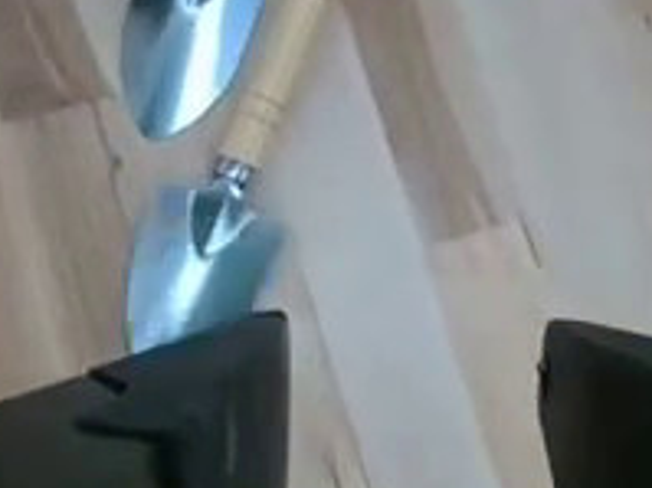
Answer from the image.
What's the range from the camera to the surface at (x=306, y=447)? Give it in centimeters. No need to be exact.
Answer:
37
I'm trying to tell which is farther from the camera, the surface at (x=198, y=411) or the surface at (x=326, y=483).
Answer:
surface at (x=326, y=483)
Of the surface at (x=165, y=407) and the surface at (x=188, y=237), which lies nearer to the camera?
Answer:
surface at (x=165, y=407)
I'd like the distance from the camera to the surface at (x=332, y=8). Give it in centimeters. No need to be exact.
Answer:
40
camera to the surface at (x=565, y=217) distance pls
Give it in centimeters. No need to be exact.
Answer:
40
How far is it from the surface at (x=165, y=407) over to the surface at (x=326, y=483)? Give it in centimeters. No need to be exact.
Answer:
31
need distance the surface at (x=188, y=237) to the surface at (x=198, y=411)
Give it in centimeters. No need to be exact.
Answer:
31
